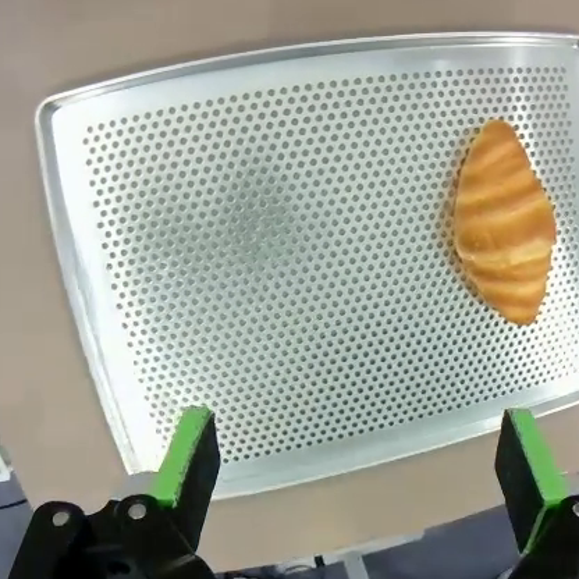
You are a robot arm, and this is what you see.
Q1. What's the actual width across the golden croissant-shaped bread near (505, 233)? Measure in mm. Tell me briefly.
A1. 68 mm or so.

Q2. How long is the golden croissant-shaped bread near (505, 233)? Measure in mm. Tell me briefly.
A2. Roughly 134 mm at its longest.

